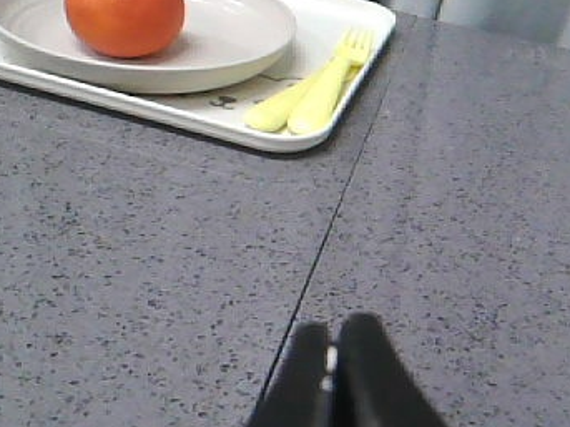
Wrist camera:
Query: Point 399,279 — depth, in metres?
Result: 0.376 meters.
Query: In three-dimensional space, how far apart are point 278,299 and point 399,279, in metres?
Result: 0.061 meters.
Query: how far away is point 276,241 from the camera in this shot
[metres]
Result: 0.388 meters.
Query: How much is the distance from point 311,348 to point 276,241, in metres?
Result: 0.283 meters.
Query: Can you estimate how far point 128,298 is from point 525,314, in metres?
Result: 0.174 meters.
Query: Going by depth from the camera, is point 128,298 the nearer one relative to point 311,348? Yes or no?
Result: No.
